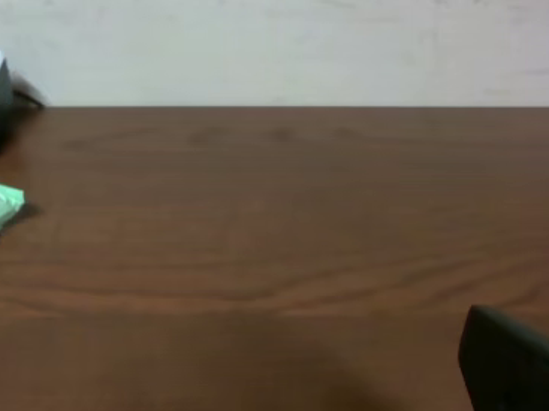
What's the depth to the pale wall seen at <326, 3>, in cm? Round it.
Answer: 55 cm
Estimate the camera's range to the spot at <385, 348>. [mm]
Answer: 311 mm
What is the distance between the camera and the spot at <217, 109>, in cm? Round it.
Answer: 59 cm
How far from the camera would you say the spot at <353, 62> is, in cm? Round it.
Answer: 60 cm
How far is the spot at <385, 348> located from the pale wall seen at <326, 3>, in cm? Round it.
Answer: 40 cm
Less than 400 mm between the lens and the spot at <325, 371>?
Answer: Yes
